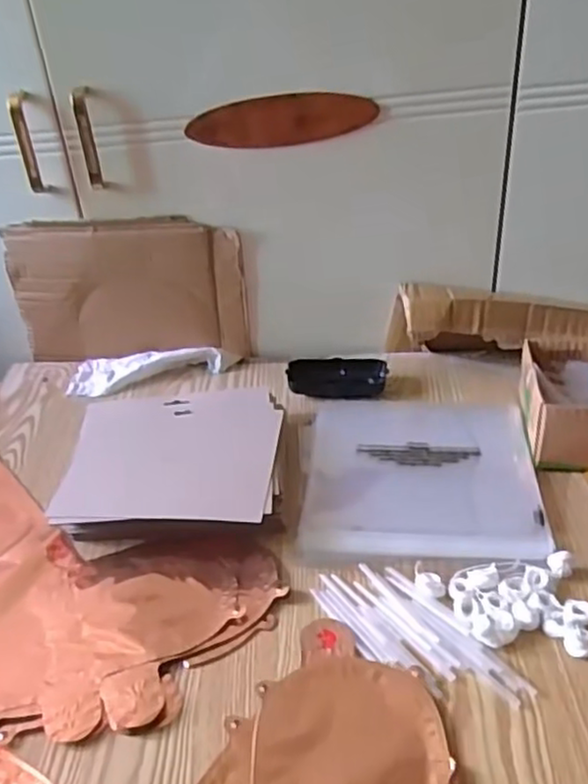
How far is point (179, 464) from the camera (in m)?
0.639
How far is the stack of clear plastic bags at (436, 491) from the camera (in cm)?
64.9
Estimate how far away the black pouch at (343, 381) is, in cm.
77.3
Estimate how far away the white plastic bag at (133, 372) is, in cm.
83.3
